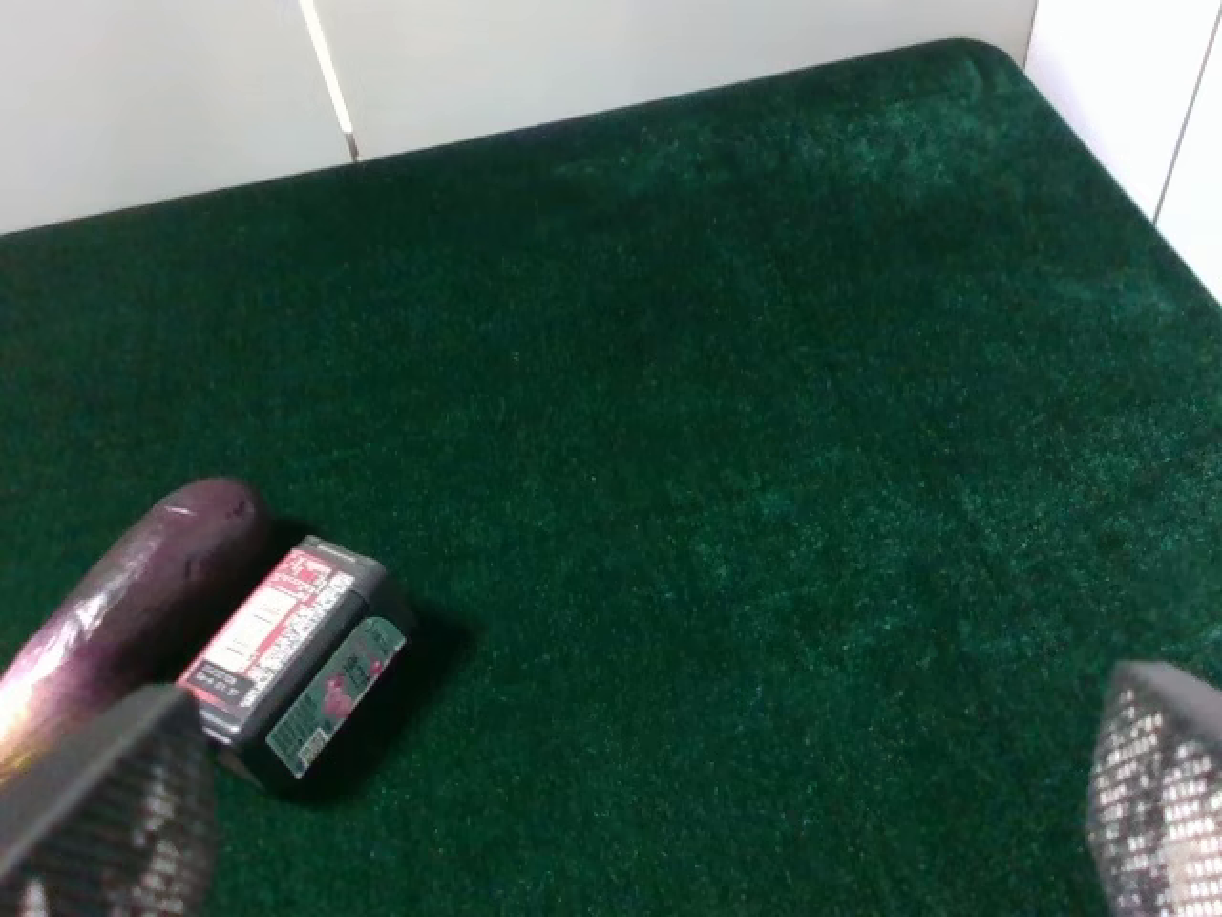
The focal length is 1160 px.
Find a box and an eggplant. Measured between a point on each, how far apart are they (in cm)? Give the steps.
Box: at (296, 660), depth ≈ 39.6 cm
Eggplant: at (125, 595), depth ≈ 42.6 cm
Offset across the image ≈ 7.3 cm
Depth offset = 42.6 − 39.6 = 3.0 cm
Straight-line distance = √(offset across the image² + depth offset²) = √(7.3² + 3.0²) = 7.9 cm
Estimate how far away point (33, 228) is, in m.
0.651
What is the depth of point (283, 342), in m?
0.570
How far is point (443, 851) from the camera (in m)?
0.395
